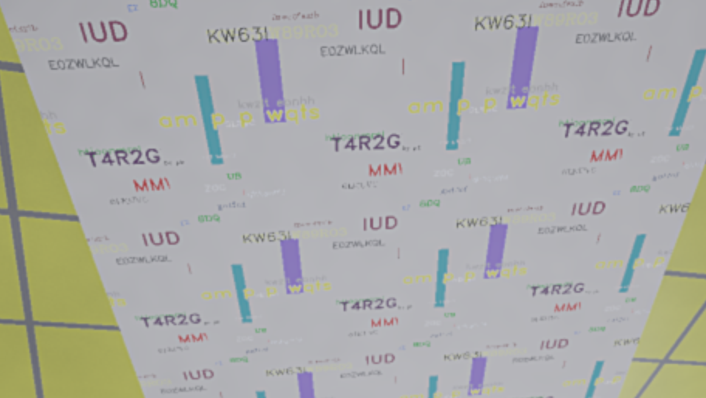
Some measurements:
I'd like the distance from the camera to the point at (x=685, y=70).
200 millimetres

What distance separates the point at (x=596, y=370) from the camera?
293 millimetres

Find the distance between the point at (x=638, y=315) and the camera.
271 millimetres

How much distance lies between the point at (x=342, y=223) and the point at (x=685, y=70), point to point?
119 millimetres

What distance separates the point at (x=542, y=267) from the camera?
249 millimetres

